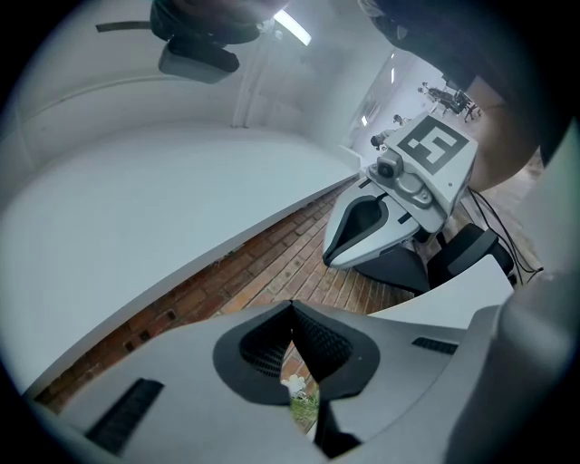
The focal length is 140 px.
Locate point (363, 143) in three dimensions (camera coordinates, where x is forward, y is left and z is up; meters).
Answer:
(3.351, -2.205, 2.622)

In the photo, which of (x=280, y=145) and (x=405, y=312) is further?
(x=280, y=145)

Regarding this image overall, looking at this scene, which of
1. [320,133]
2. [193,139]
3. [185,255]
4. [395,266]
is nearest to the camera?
[185,255]

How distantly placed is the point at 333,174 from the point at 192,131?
4.779 feet

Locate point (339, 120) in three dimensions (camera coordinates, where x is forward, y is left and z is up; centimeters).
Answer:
(211.9, -96.3, 216.2)

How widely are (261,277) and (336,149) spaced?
2883mm

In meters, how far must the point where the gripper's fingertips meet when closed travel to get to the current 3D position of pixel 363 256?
0.075

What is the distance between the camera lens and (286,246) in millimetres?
691

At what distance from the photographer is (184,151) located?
2.150 feet

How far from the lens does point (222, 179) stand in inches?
24.20

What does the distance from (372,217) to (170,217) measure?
0.559m

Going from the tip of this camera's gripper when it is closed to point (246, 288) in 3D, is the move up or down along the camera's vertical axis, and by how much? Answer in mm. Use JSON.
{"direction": "down", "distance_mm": 161}

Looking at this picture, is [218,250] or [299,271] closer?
[218,250]

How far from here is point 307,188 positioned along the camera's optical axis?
911 mm

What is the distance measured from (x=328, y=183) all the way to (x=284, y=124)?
6.248 feet

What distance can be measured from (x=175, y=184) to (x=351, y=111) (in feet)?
9.913

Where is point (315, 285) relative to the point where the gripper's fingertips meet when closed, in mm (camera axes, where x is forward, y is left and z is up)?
(502, -116, -197)

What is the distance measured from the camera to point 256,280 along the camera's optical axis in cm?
51.8

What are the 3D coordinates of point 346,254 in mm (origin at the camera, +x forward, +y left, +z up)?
(135, -60, -23)

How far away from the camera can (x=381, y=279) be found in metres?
0.540

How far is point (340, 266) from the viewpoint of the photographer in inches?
5.52

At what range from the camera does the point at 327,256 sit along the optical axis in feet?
0.484

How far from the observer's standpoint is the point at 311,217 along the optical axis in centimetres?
95.1

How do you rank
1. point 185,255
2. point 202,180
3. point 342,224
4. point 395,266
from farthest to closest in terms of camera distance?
1. point 395,266
2. point 202,180
3. point 185,255
4. point 342,224

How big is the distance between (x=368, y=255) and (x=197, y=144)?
116.1 cm

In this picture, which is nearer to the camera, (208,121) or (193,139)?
(193,139)

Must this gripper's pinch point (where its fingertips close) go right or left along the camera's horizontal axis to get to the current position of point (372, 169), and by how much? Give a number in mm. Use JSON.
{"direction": "right", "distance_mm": 89}
